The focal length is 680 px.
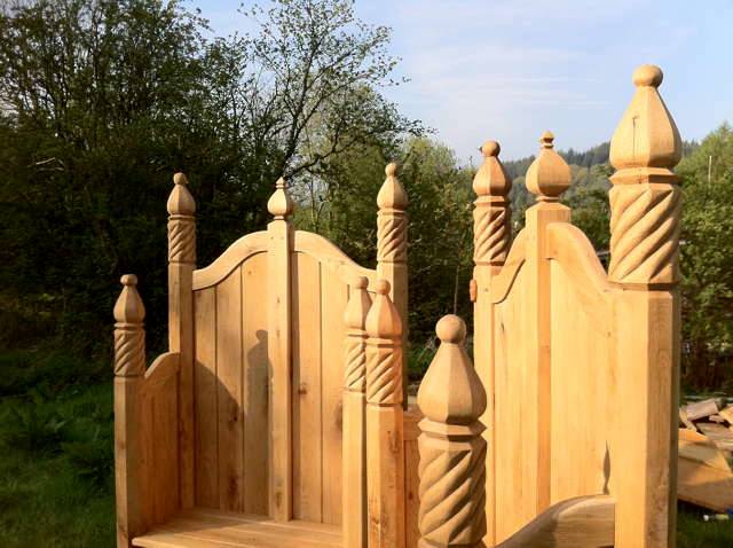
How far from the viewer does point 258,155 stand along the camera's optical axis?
9.12m

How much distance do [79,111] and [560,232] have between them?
7.66 meters

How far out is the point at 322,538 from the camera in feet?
10.9

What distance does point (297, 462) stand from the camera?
3621 mm

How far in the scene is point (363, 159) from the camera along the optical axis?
10.7m

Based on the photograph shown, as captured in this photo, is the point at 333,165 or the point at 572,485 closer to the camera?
the point at 572,485

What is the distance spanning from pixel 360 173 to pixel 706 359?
5528 mm

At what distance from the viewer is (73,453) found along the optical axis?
16.6ft

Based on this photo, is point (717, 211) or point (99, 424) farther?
point (717, 211)

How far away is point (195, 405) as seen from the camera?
3.91 m

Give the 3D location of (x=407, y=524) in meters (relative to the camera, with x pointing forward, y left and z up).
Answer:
(2.82, -0.17, -1.03)

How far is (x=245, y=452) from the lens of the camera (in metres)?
3.77

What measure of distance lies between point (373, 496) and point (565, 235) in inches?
51.5

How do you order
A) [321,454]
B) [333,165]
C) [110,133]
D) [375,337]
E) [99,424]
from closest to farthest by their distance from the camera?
[375,337], [321,454], [99,424], [110,133], [333,165]

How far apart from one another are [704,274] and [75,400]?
25.8ft

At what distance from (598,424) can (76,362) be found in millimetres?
7413

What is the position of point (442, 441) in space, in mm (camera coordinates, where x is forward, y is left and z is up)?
(1252, -140, -307)

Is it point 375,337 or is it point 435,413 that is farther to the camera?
point 375,337

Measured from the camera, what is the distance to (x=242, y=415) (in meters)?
3.78

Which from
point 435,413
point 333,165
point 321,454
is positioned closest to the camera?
point 435,413

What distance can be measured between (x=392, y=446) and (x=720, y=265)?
26.6ft

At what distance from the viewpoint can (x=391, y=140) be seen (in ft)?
34.3

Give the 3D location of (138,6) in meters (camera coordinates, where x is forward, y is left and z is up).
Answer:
(9.06, 3.03, 3.55)
